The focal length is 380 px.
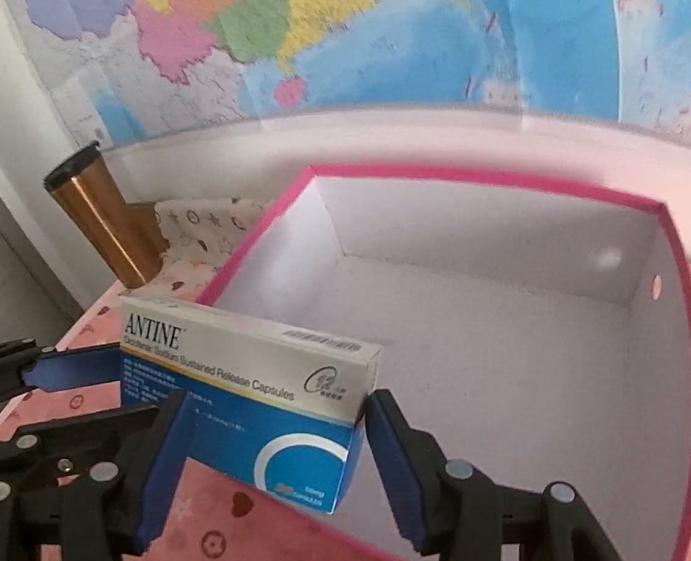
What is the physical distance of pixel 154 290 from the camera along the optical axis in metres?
0.432

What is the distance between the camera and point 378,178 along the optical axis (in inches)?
11.45

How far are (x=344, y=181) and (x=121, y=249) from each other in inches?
12.04

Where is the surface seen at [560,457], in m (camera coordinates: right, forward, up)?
(0.145, 0.195, -0.108)

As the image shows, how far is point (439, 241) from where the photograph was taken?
0.312m

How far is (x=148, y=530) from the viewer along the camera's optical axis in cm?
5.8

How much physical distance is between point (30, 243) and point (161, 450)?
4.733 feet

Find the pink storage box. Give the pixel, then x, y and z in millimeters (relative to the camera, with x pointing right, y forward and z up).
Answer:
(477, 176), at (97, 254, 75)

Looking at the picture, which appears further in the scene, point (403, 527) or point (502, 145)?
point (502, 145)

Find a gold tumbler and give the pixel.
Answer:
[108, 225]

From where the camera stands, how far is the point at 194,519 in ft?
0.709

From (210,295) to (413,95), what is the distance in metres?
0.212

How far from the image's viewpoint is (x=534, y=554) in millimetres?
57

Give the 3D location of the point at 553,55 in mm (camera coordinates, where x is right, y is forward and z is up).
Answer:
(147, 192, 150)

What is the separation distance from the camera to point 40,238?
1.044 metres

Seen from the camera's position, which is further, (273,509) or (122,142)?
(122,142)

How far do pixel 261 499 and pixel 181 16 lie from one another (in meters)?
0.432

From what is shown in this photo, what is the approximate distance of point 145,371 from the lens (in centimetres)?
13.3

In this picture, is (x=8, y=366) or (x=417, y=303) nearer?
(x=8, y=366)
